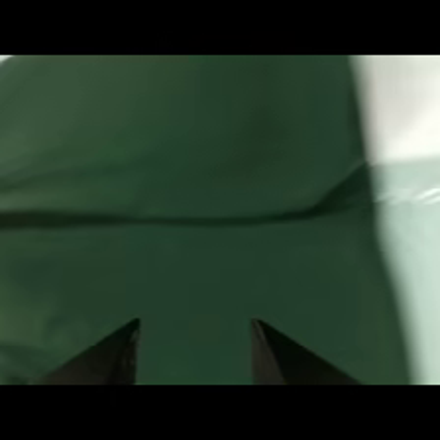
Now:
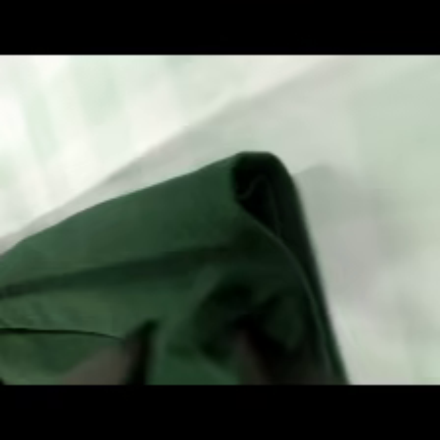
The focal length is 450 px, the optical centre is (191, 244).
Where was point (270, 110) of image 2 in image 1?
out of view
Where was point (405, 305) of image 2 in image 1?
out of view
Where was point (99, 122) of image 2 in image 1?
out of view
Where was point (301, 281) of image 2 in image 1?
out of view
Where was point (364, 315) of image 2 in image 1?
out of view
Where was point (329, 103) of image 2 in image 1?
out of view
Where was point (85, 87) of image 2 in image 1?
out of view
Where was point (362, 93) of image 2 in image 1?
out of view
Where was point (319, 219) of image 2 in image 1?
out of view
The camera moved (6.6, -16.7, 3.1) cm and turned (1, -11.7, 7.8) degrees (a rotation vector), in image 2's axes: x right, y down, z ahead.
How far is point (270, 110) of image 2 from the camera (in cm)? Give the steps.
In image 1: out of view, so can't triangulate
Estimated depth ~ 17.7 cm
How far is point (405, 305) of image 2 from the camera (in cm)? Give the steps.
In image 1: out of view, so can't triangulate
Estimated depth ~ 16.1 cm
